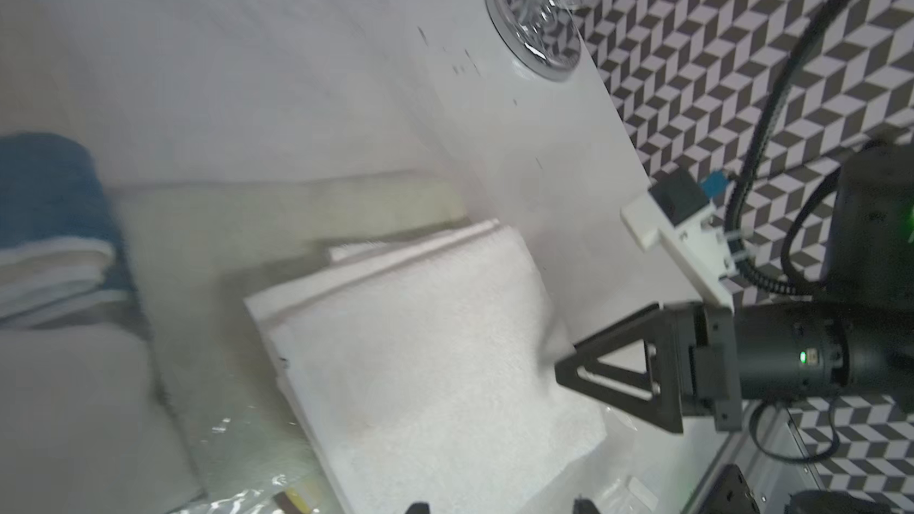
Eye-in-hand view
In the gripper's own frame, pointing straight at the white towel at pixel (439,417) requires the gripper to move down.
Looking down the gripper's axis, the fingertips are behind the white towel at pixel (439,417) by 91 mm.
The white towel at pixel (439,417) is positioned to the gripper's left.
